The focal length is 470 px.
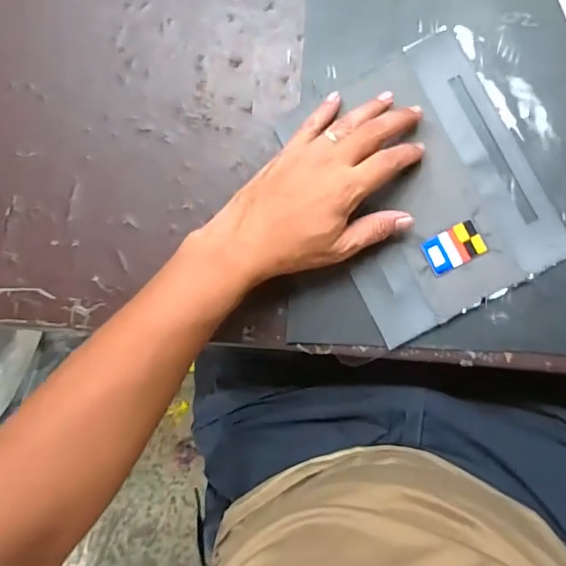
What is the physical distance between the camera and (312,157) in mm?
337

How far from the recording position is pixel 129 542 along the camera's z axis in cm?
131.5

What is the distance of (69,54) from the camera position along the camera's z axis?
44.5 cm

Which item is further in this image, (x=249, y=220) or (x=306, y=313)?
(x=306, y=313)

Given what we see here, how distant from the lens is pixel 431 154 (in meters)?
0.371

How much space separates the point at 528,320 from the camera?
0.361m

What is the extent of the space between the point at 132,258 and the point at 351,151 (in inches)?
8.56

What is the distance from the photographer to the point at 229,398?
552 millimetres

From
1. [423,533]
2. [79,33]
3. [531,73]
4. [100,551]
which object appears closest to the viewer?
[423,533]

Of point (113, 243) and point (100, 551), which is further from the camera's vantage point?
point (100, 551)

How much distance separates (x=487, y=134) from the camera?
36.1 cm

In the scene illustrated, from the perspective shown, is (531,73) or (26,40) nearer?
(531,73)

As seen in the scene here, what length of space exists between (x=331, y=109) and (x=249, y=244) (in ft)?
0.443

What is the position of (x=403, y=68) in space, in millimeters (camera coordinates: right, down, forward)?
(104, -185, 373)

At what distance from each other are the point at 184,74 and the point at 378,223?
0.221m

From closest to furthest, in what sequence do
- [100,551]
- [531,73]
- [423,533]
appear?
[423,533] → [531,73] → [100,551]

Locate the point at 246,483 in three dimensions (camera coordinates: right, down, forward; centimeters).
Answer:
(-2.8, 19.2, 50.1)

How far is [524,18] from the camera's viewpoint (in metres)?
0.350

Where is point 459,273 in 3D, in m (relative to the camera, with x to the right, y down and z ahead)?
(0.148, -0.009, 0.369)

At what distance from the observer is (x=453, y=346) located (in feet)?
1.242

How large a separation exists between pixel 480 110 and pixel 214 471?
0.434m

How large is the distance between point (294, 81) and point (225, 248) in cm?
17.2

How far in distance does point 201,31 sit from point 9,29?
0.567ft
